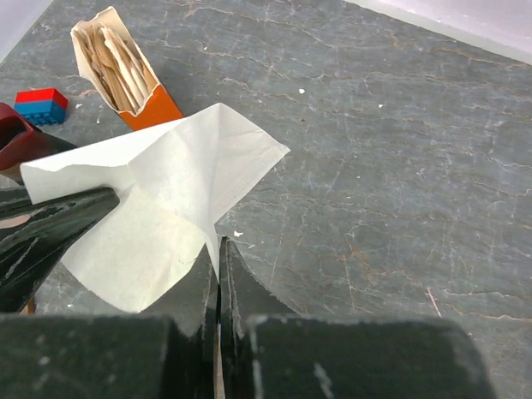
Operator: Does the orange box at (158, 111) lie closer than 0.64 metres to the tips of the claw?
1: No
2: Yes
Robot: 2
